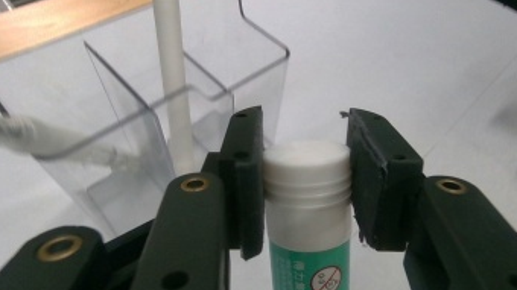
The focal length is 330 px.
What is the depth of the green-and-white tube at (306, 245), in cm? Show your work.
Real size ≈ 2.5 cm
Endpoints: (269, 245), (348, 245)
Apparent size = 348 - 269 = 79 px
Distance = focal length × real size / apparent size = 330 × 2.5 / 79 = 10.4 cm
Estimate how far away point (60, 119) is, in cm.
16.6
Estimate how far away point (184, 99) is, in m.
0.140
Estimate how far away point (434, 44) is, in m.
0.350
